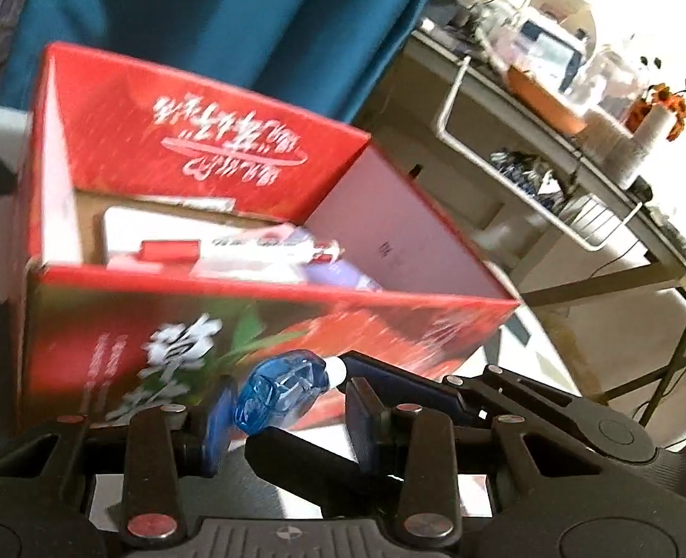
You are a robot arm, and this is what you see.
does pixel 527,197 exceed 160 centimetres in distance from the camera No
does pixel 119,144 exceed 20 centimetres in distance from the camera Yes
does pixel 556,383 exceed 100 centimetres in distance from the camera No
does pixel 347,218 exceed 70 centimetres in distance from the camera No
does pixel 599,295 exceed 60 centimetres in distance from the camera Yes
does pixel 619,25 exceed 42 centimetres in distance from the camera Yes
